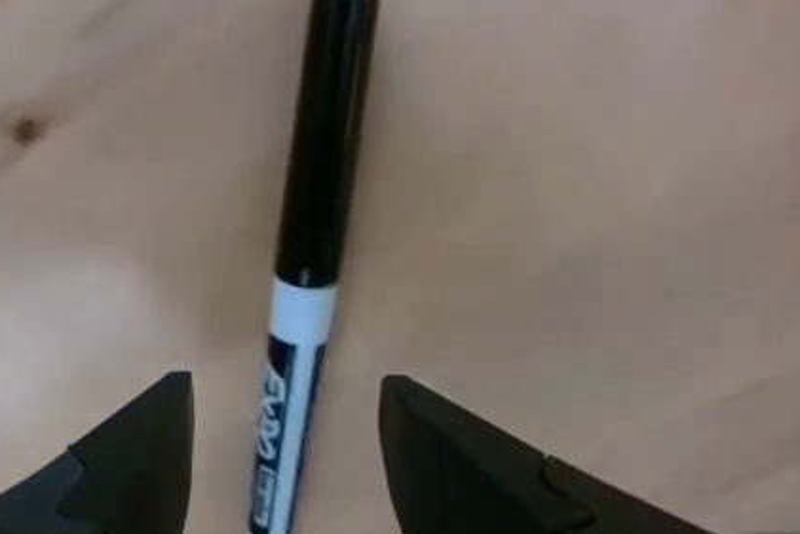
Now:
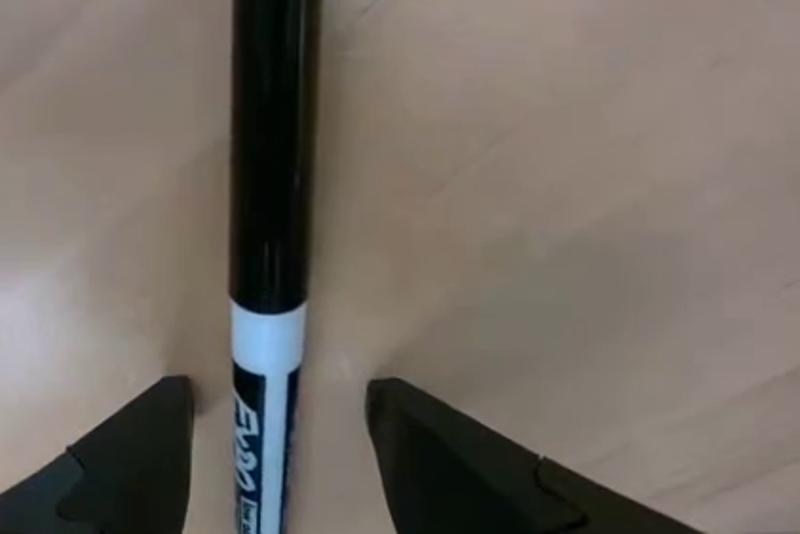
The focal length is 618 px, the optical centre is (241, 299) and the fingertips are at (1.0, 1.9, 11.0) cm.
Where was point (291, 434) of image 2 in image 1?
[313, 407]
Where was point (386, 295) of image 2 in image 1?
[411, 292]
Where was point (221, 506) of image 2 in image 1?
[237, 478]
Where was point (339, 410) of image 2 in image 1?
[356, 399]
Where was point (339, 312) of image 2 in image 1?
[365, 307]
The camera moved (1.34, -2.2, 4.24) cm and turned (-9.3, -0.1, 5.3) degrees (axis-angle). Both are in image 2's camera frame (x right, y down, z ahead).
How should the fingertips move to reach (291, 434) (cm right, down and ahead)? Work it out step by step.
Match in image 1: (313, 407)
Lens distortion: small
Corrected for the turn = (313, 407) rotated by (9.3, 0.1, -5.3) degrees = (318, 299)
Parallax in y = 299 - 434 = -135 px
Pixels from centre = 299 - 299 = 0 px
Depth = (focal length * move down - pixels from centre * move ahead) / parallax = (618 * (-2.2) - 0 * 4.24) / (-135) = (-1359.6 - 0) / (-135) = -1359.6 / (-135) = 10.1 cm
Right of the camera = (x - centre x) * depth / focal length = (291 - 241) * 10.1 / 618 = 0.8 cm
Down from the camera = (y - centre y) * depth / focal length = (434 - 299) * 10.1 / 618 = 2.2 cm
Offset = (right, down, depth) - fingertips = (0.8, 2.2, 10.1) - (1.0, 1.9, 11.0) = (-0.2, 0.3, -0.9) cm
Between the fingers? yes
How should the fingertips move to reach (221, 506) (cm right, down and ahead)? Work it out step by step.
Match in image 1: (237, 478)
Lens distortion: small
Corrected for the turn = (237, 478) rotated by (9.3, 0.1, -5.3) degrees = (250, 373)
Parallax in y = 373 - 506 = -133 px
Pixels from centre = 373 - 299 = 74 px
Depth = (focal length * move down - pixels from centre * move ahead) / parallax = (618 * (-2.2) - 74 * 4.24) / (-133) = (-1359.6 - 313.76) / (-133) = -1673.36 / (-133) = 12.6 cm
Right of the camera = (x - centre x) * depth / focal length = (221 - 241) * 12.6 / 618 = -0.4 cm
Down from the camera = (y - centre y) * depth / focal length = (506 - 299) * 12.6 / 618 = 4.2 cm
Offset = (right, down, depth) - fingertips = (-0.4, 4.2, 12.6) - (1.0, 1.9, 11.0) = (-1.4, 2.3, 1.6) cm
Between the fingers? no
